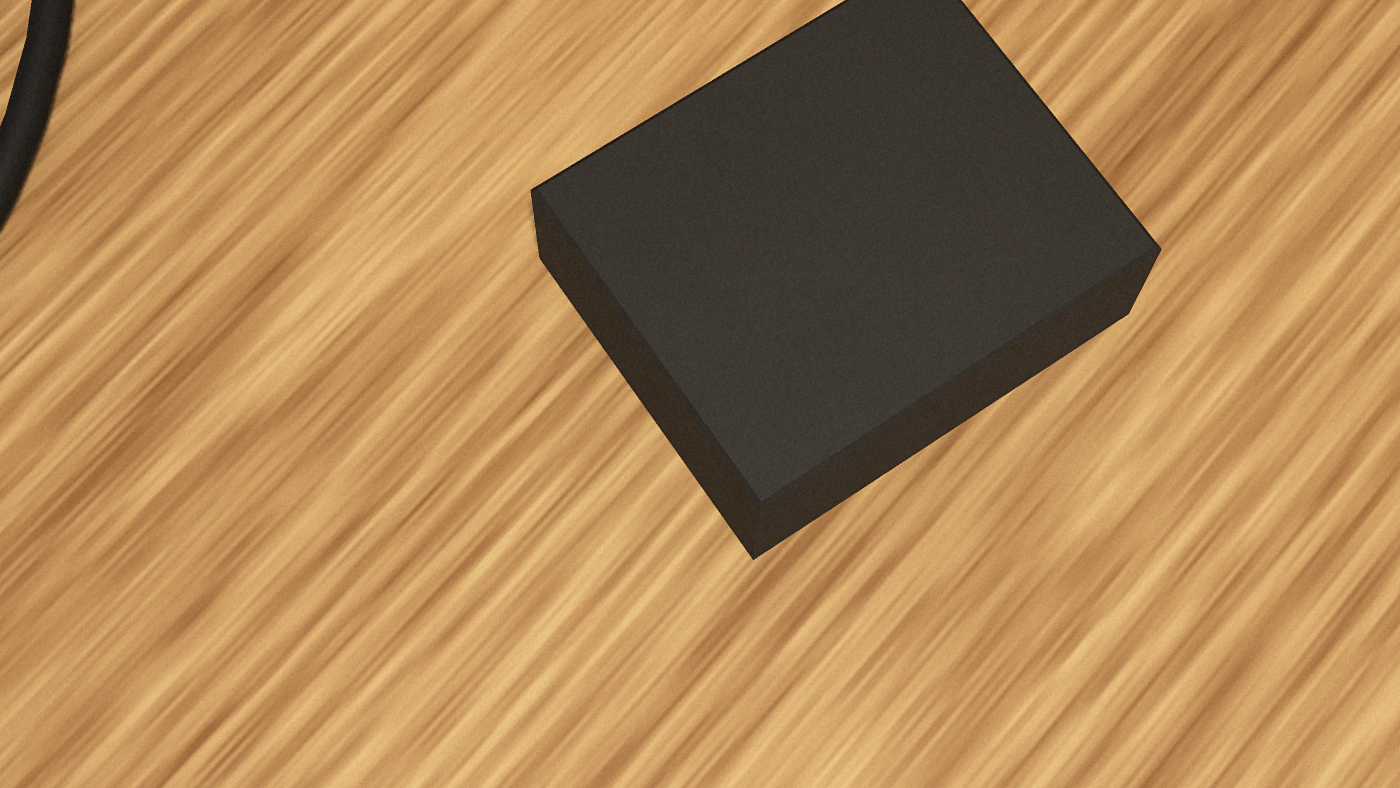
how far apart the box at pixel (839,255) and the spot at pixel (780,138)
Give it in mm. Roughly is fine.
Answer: My estimate is 20 mm.
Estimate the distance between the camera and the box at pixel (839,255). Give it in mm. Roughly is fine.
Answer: The depth is 333 mm.
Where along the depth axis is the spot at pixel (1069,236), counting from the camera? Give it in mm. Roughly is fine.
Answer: Around 334 mm.
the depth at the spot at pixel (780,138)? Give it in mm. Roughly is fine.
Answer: Around 339 mm.
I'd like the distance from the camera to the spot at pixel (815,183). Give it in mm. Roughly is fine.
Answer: Roughly 337 mm.
